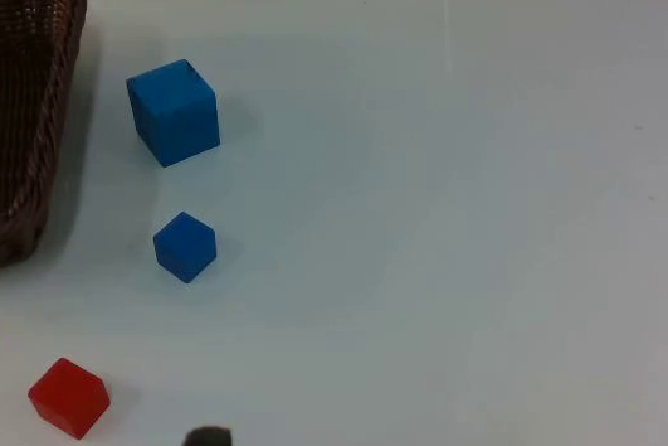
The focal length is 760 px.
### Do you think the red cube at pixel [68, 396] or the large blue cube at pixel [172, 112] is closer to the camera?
the red cube

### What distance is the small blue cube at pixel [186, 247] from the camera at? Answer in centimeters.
48.2 cm

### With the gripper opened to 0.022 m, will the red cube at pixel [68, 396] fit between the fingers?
no

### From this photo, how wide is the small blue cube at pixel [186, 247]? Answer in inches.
1.6 in

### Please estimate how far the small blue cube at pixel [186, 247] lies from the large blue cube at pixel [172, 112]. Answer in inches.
4.3 in

